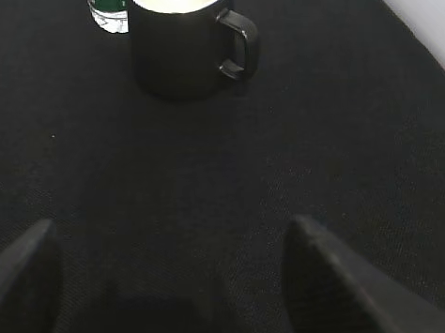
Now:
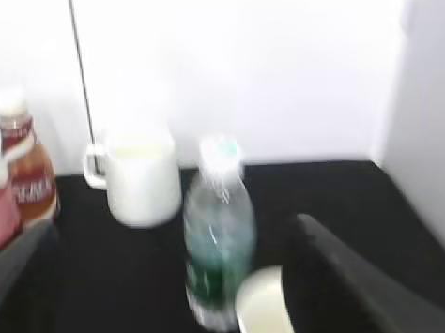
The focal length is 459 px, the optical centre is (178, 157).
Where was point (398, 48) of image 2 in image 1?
out of view
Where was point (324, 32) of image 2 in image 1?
out of view
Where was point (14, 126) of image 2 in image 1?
out of view
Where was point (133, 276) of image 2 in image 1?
[35, 1]
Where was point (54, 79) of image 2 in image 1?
out of view
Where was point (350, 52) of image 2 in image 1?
out of view
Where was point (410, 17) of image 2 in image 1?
out of view
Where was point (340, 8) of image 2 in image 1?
out of view
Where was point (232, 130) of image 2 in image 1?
out of view
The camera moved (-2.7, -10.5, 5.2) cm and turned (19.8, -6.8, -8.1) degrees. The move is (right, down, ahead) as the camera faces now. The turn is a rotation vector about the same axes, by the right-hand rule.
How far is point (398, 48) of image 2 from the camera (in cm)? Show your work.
In image 1: out of view, so can't triangulate
Estimated depth ~ 56.4 cm
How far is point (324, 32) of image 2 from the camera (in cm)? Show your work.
In image 1: out of view, so can't triangulate
Estimated depth ~ 54.7 cm
